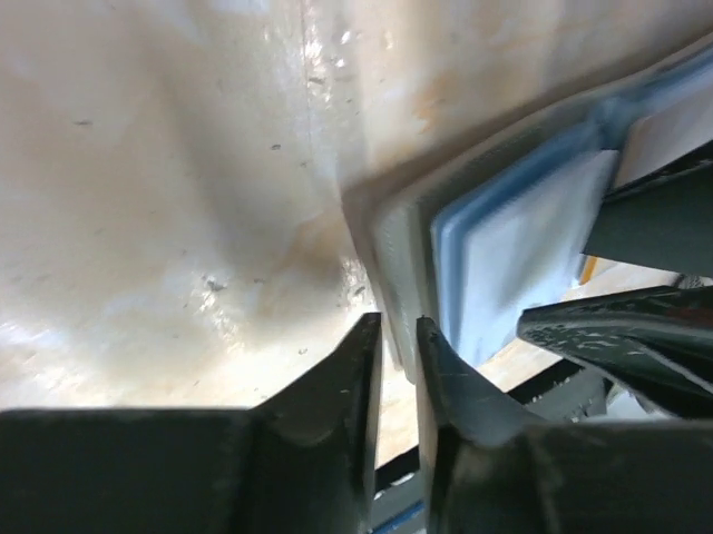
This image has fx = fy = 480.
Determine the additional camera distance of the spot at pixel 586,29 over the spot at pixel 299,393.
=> 40 mm
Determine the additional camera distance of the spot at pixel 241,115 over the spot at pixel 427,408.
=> 23 mm
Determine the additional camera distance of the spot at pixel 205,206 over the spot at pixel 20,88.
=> 29 mm
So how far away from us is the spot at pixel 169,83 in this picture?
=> 91 mm
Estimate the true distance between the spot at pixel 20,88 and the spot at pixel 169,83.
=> 22 mm
